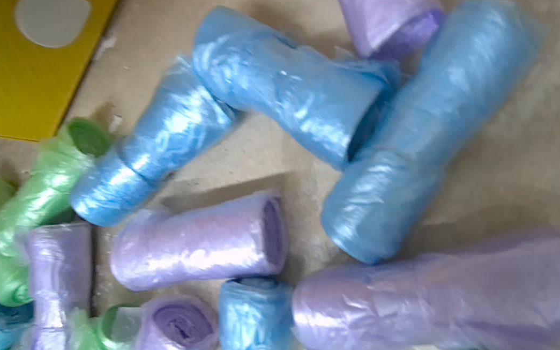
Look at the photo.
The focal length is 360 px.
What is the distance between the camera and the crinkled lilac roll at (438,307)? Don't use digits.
Twelve centimetres.

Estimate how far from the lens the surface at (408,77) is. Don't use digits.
Fifteen centimetres.

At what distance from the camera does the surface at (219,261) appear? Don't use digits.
Eighteen centimetres.

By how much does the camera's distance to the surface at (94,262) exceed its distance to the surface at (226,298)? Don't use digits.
Eleven centimetres.

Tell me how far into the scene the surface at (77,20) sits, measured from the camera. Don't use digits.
Twenty-seven centimetres.

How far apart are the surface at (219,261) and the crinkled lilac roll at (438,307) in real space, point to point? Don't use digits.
Eleven centimetres.

